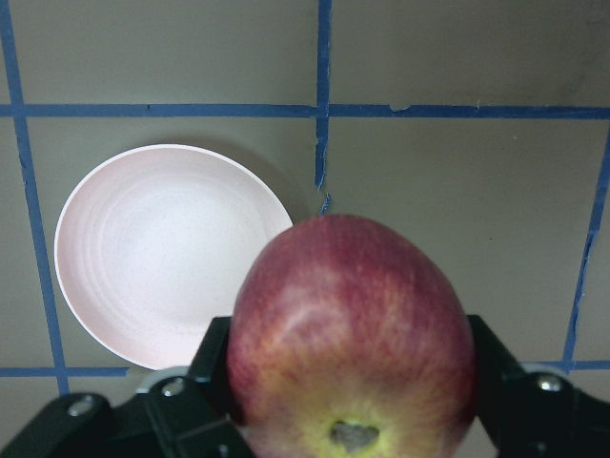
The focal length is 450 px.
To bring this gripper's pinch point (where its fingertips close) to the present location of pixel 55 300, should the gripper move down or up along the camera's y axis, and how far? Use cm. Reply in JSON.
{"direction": "down", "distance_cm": 2.6}

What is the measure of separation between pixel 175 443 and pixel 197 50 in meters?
0.320

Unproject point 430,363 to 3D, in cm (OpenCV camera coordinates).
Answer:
(2.8, 3.3, 10.7)

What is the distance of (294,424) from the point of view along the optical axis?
0.357 feet

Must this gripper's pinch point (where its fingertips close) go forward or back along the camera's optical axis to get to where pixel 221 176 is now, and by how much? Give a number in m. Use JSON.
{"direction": "forward", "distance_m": 0.196}

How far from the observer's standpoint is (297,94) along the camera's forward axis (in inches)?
13.89

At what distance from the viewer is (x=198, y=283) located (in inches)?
15.36

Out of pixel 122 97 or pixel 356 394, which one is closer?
pixel 356 394

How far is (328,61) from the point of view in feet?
1.138

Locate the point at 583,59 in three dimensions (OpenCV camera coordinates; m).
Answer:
(0.215, -0.133, 0.353)

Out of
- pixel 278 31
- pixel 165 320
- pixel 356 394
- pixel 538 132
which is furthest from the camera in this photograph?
pixel 165 320

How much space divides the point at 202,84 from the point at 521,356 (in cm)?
38.0

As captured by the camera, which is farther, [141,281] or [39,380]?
[39,380]

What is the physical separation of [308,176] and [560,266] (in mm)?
244

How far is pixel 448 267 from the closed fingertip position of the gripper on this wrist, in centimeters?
26.4

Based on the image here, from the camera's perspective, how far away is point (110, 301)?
383 mm

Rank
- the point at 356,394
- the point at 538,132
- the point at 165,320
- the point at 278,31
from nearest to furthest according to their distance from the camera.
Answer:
1. the point at 356,394
2. the point at 278,31
3. the point at 538,132
4. the point at 165,320

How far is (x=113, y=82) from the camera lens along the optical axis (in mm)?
346

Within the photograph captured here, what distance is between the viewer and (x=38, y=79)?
34.3 cm

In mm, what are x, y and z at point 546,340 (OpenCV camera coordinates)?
(223, 107, 424)

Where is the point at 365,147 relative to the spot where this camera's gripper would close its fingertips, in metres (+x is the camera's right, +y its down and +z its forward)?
(0.032, -0.104, 0.207)

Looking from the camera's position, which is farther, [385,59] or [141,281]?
[141,281]

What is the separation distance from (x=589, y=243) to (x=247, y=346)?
38.9cm

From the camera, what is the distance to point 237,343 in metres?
0.118

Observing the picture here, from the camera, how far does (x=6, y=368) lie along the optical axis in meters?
0.413

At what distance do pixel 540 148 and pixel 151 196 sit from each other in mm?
326

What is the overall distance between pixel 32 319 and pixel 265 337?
381 millimetres
